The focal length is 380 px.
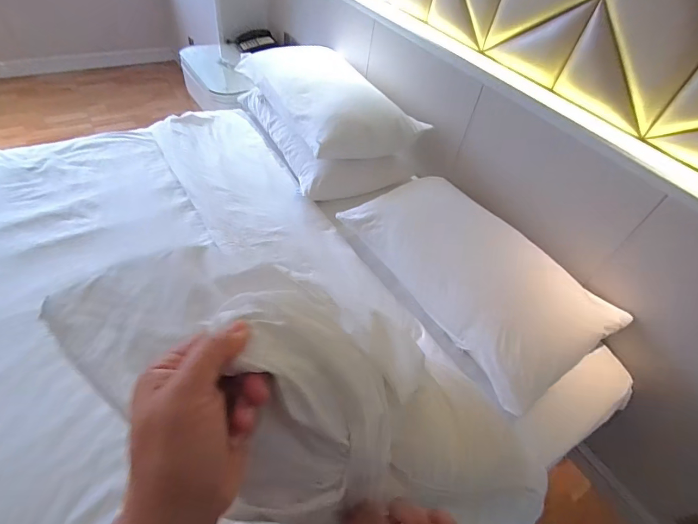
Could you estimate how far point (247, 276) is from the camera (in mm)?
348

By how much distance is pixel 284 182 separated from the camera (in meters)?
1.392

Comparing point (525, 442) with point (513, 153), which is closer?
point (525, 442)

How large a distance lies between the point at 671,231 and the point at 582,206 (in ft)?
0.752

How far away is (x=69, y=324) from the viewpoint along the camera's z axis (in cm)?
40.2

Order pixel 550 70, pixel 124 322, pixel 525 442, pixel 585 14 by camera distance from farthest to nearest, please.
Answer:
pixel 550 70
pixel 585 14
pixel 525 442
pixel 124 322

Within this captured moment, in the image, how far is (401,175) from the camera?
149.4 centimetres

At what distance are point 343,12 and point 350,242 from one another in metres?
1.234

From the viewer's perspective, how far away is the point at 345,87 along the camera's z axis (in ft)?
4.581

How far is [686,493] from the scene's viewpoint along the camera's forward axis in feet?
3.747

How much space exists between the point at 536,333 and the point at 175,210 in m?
1.174

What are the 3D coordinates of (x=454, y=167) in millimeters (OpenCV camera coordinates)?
(404, -362, 1444)

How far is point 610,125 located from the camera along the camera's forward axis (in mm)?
1076

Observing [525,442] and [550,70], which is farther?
[550,70]

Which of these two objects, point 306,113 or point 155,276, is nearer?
point 155,276

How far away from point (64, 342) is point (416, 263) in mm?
873

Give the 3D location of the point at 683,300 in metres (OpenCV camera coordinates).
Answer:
(1.018, 0.117, 1.151)

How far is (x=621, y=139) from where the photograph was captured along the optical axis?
1.061m

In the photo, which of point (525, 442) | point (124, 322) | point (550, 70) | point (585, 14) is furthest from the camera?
point (550, 70)

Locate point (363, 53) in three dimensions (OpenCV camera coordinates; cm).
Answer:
(6.4, -93.0, 168.8)

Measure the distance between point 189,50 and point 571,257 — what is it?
2189 millimetres

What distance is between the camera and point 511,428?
89.1cm

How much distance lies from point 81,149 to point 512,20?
1.612m
